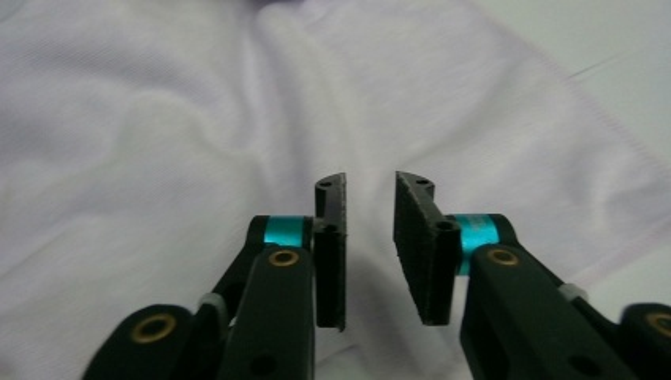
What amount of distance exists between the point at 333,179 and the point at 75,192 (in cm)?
16.1

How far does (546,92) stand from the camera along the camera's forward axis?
0.189 meters

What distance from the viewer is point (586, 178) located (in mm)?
159

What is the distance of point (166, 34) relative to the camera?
0.260m

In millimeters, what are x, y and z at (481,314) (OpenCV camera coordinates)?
(28, 24, 66)

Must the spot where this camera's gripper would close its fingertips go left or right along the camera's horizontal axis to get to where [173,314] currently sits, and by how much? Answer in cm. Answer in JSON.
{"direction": "left", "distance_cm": 3.6}

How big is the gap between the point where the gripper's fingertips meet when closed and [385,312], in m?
0.050

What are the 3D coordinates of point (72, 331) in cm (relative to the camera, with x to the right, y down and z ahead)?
(-11.2, 6.1, 14.6)

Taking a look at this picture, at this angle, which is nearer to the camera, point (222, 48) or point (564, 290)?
point (564, 290)

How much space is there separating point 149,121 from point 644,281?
260 mm

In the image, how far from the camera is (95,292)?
0.155 metres

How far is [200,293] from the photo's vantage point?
5.83 inches

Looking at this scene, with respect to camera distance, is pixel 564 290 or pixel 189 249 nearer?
pixel 564 290

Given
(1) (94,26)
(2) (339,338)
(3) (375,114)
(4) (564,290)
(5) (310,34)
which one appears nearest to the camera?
(4) (564,290)

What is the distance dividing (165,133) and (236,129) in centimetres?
4.4

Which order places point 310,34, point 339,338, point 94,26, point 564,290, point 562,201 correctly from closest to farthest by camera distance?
point 564,290
point 339,338
point 562,201
point 310,34
point 94,26

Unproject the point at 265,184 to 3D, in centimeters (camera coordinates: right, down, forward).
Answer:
(-3.6, -0.3, 17.6)

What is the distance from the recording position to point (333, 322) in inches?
3.31

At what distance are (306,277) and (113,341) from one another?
31 mm

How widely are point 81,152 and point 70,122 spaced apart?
0.032 m

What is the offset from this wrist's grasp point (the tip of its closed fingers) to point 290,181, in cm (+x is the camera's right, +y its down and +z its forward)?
(-3.2, -1.1, 6.3)

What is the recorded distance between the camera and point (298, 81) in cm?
21.5

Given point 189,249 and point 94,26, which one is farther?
point 94,26

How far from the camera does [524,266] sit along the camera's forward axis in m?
0.065

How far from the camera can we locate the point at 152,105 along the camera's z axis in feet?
0.716

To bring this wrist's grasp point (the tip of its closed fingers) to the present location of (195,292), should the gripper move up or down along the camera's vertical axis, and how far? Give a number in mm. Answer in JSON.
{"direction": "down", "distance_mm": 38}

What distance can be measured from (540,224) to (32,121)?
30.2 cm
